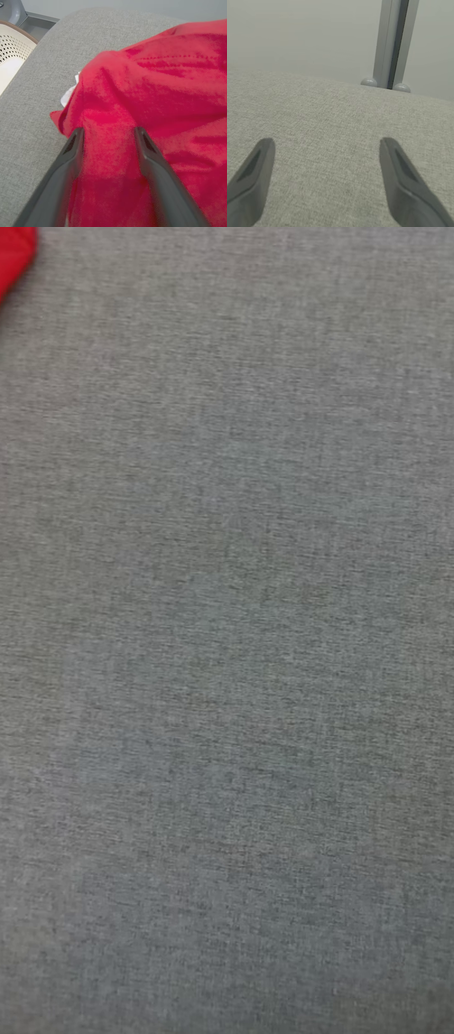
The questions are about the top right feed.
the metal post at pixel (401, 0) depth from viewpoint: 512 mm
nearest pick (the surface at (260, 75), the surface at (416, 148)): The surface at (416, 148)
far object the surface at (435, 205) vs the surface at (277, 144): The surface at (277, 144)
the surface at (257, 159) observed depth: 89 mm
